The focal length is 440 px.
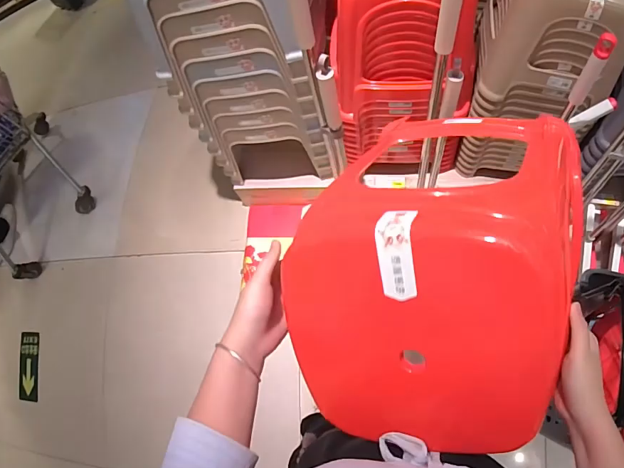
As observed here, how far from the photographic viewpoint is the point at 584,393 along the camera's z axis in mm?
327

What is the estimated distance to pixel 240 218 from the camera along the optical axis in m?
1.580

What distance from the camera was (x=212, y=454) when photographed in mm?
371

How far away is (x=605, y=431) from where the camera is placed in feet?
1.019

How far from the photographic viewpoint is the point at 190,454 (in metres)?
0.365

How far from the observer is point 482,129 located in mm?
588

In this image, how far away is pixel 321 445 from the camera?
52.7cm

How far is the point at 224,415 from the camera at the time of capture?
0.403 m

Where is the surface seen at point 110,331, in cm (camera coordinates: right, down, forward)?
(-79.2, 32.2, 152.8)

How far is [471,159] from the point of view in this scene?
1.264 m
